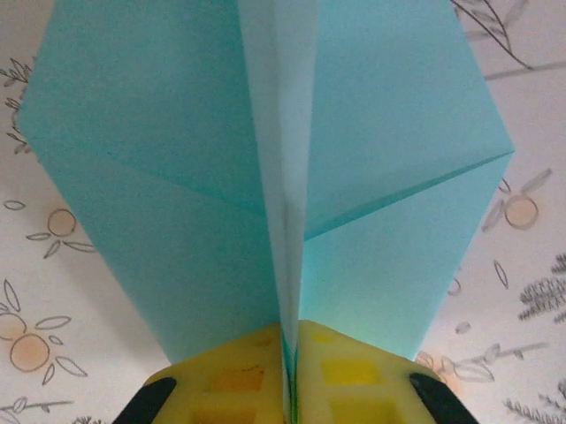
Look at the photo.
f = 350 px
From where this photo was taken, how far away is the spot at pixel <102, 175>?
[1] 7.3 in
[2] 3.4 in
2
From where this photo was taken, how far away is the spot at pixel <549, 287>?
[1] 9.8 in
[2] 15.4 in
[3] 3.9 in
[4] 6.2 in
3
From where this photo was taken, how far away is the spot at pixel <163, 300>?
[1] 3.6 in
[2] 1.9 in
1
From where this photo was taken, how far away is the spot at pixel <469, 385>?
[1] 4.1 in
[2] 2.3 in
1
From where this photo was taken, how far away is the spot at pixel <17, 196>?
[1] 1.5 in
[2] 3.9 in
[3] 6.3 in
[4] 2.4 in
2
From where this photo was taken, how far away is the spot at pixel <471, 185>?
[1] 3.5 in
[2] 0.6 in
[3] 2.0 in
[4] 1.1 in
1
